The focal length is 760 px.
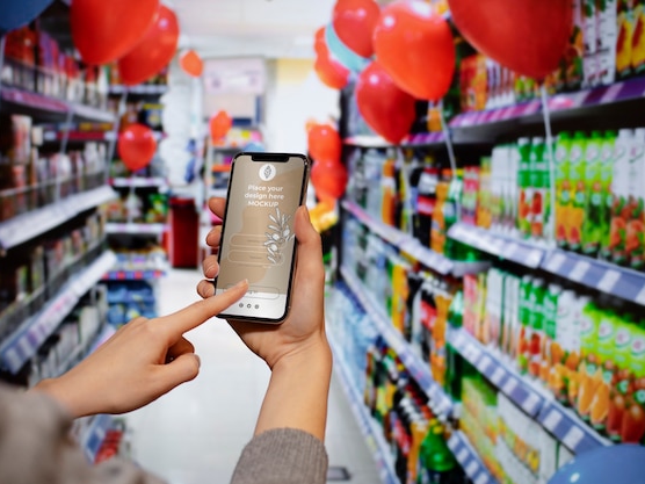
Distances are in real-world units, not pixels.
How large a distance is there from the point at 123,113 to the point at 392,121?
4.33 metres

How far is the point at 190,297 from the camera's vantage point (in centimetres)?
851

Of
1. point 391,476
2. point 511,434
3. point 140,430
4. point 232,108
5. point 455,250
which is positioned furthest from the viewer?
point 232,108

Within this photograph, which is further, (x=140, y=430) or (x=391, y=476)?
(x=140, y=430)

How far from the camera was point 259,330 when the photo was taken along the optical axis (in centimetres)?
105

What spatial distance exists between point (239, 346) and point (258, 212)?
5.69m

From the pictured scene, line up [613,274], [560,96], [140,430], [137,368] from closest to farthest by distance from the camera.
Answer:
[137,368] → [613,274] → [560,96] → [140,430]

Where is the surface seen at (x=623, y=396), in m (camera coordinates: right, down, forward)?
(0.71, 0.36, 1.80)

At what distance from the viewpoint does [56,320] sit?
335 centimetres

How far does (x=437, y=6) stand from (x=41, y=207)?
1.94 m

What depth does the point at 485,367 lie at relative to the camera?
8.40ft

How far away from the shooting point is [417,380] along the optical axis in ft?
11.6

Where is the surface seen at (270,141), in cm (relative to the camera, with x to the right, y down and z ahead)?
(-91, -177, 1332)

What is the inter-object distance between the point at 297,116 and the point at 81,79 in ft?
29.4

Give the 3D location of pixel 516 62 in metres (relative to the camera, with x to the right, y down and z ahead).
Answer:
(0.55, -0.51, 2.15)

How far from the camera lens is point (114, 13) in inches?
125

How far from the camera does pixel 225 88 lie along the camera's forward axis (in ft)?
37.8

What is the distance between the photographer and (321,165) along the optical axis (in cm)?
600

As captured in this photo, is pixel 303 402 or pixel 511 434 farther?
pixel 511 434

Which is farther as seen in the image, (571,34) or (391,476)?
(391,476)

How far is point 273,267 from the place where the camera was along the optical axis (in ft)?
3.59

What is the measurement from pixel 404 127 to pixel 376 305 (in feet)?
4.02

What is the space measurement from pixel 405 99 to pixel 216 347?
368 cm
